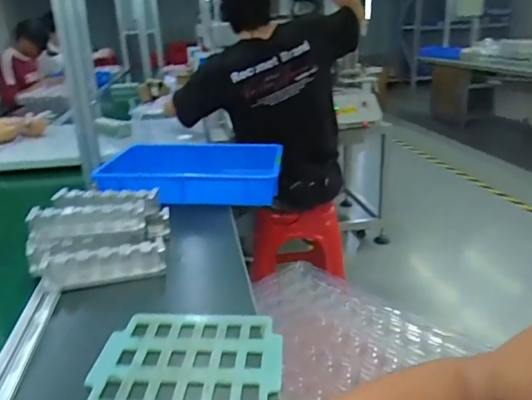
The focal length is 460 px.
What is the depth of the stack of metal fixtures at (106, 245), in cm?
80.9
